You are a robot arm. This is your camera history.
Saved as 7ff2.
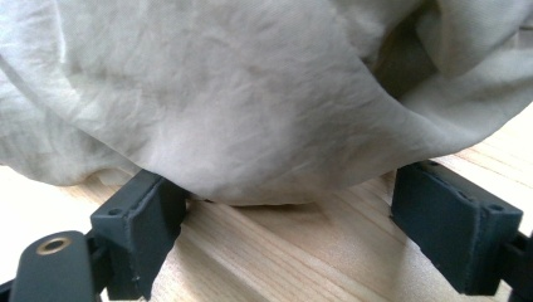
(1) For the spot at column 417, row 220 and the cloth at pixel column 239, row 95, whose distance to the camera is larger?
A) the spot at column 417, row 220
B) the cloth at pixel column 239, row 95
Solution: A) the spot at column 417, row 220
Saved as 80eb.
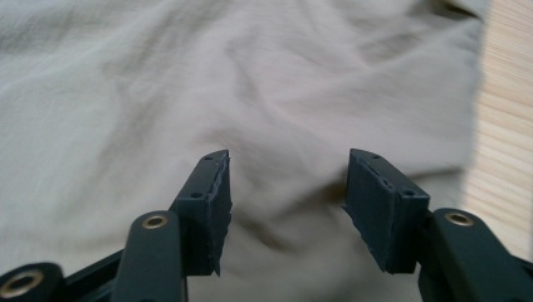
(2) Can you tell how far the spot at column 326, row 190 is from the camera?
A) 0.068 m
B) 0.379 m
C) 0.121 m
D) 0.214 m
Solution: C) 0.121 m
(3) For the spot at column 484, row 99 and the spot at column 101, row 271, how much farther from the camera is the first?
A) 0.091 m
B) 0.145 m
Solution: A) 0.091 m
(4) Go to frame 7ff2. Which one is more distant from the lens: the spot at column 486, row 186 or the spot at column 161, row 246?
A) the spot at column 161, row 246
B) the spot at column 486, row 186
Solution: B) the spot at column 486, row 186
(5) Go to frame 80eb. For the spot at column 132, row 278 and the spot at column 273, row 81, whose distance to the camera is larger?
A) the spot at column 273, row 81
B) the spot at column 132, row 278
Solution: A) the spot at column 273, row 81
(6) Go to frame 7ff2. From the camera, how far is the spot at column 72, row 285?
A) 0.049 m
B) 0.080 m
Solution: A) 0.049 m
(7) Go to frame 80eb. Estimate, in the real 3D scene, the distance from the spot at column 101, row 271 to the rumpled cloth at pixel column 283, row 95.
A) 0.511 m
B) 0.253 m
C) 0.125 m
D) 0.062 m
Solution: C) 0.125 m
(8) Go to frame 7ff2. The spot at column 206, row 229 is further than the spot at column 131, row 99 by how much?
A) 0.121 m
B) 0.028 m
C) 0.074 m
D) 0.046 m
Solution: D) 0.046 m
